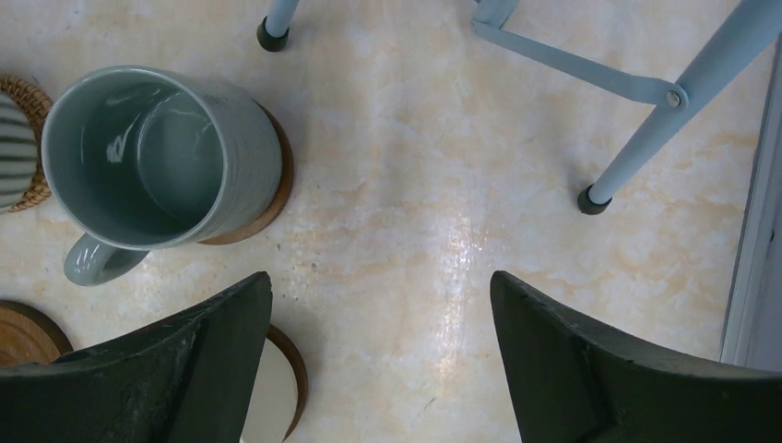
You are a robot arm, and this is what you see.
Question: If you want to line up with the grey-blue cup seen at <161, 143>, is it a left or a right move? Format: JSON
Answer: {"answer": "left"}

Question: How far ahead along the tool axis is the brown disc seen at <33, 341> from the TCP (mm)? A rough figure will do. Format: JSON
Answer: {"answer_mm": 41}

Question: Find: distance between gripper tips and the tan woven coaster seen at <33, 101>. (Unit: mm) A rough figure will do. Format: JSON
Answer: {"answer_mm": 297}

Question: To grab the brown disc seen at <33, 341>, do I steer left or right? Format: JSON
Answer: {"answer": "left"}

